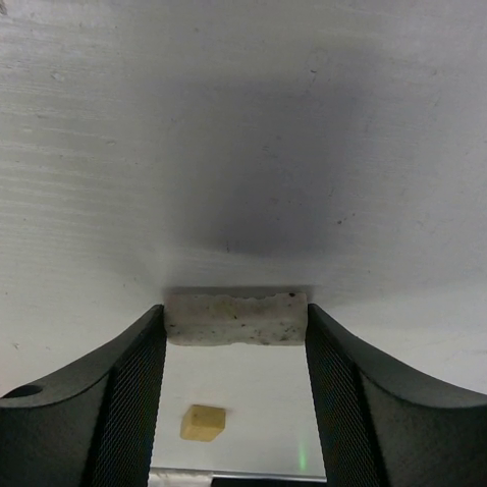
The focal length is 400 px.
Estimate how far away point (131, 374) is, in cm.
8.2
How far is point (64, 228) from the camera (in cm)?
12.0
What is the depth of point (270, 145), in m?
0.094
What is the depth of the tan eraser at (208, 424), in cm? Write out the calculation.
True span ≈ 2.7 cm
Edge pixels: (182, 421), (224, 426)
Span in pixels = √((224 − 182)² + (426 − 421)²) = 42 px
Distance = focal length × true span ÷ span in pixels = 400 × 2.7 ÷ 42 = 25.7 cm
